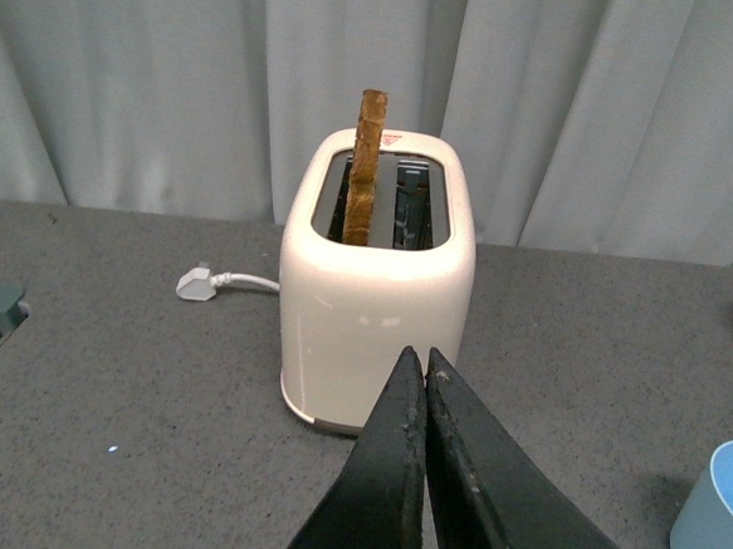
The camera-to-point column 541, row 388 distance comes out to 43.8 centimeters.
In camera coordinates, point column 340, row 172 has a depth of 38.3 centimeters.
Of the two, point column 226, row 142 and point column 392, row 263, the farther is point column 226, row 142.
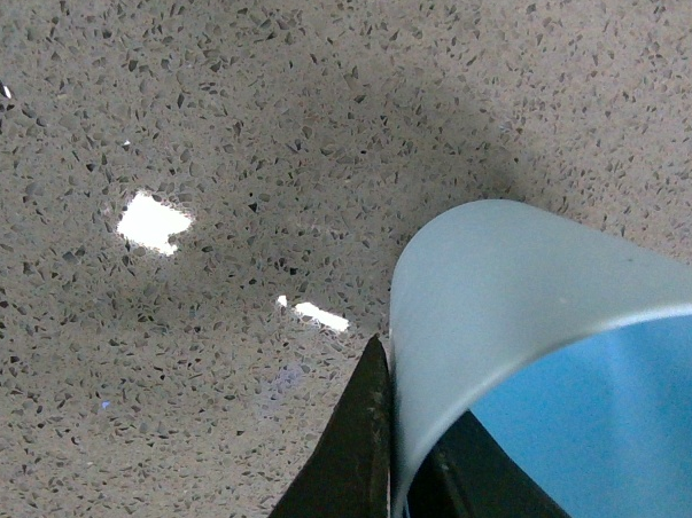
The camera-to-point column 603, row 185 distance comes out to 15.4 centimeters.
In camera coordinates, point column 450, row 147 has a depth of 13.8 centimeters.
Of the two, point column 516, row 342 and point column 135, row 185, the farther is point column 135, row 185.
